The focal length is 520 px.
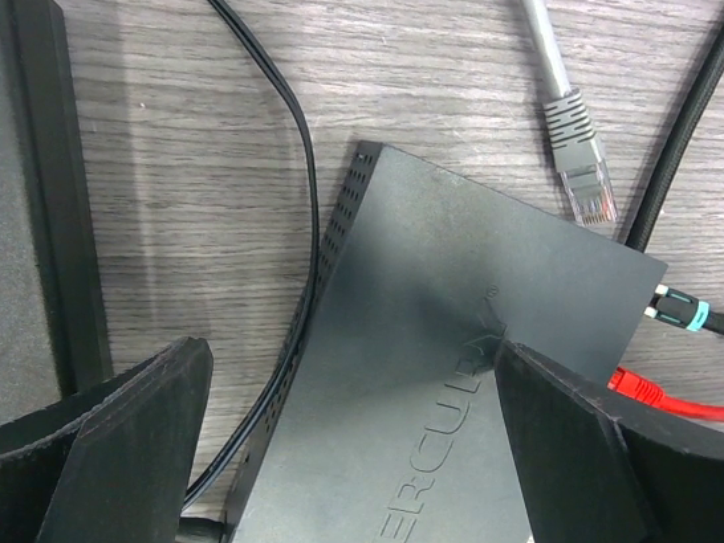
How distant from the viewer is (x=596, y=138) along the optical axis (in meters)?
0.155

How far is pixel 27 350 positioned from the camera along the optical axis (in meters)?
0.110

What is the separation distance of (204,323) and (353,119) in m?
0.073

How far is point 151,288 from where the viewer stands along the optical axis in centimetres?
14.8

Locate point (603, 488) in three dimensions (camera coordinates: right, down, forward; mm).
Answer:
(40, 35, 83)

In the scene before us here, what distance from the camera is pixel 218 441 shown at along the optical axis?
0.165m

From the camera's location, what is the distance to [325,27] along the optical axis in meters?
0.141

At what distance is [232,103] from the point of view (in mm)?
140

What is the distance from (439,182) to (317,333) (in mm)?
50

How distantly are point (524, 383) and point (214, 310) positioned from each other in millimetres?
89

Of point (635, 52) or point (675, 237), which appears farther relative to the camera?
point (675, 237)

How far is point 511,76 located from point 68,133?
0.120m

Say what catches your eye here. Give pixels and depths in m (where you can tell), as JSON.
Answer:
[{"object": "thin black cord", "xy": [312, 180]}, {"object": "loose grey plug", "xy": [578, 154], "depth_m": 0.156}]

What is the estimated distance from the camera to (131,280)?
14.6cm

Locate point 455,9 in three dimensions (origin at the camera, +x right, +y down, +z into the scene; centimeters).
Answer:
(2.6, -7.3, 14.7)

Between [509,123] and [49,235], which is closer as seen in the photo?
[49,235]

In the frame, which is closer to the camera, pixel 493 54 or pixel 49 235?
pixel 49 235

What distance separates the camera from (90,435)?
8.2 cm
